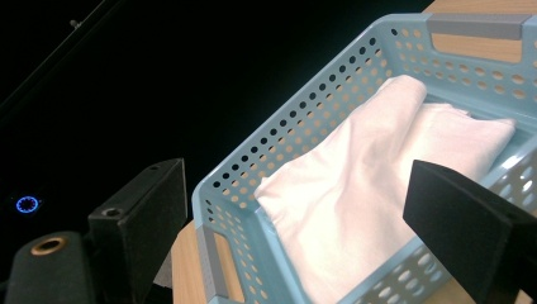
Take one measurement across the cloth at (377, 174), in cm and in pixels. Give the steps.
Actual size ≈ 20.4 cm
Edge pixels: (286, 251), (456, 109)
Apparent size = √((456 − 286)² + (251 − 109)²) = 222 px
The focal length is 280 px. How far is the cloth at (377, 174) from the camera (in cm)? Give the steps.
Distance from the camera = focal length × actual size / apparent size = 280 × 20.4 / 222 = 25.7 cm
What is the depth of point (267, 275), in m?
0.274
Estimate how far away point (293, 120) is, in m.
0.320
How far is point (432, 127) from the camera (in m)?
0.250
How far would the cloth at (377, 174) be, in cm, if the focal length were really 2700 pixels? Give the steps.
Distance from the camera = focal length × actual size / apparent size = 2700 × 20.4 / 222 = 248.1 cm
